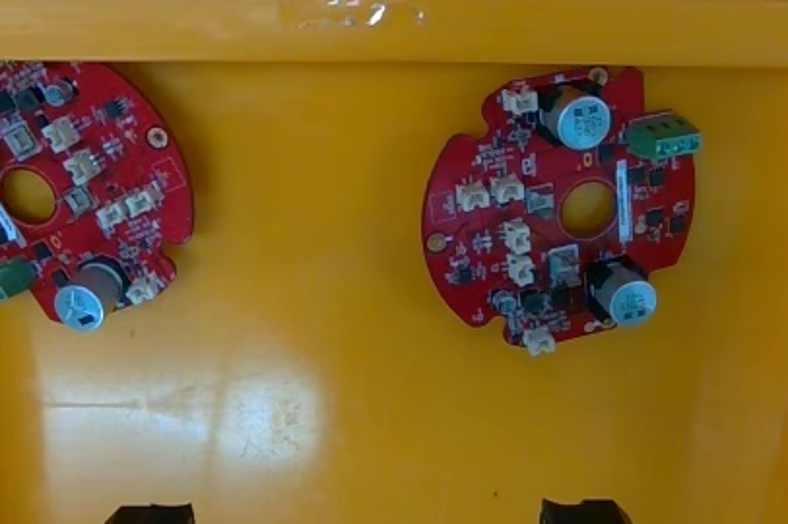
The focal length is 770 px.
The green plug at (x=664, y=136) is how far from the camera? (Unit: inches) I'd say 8.8 inches.
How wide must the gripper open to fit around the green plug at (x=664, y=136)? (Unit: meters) Roughly 0.022 meters.
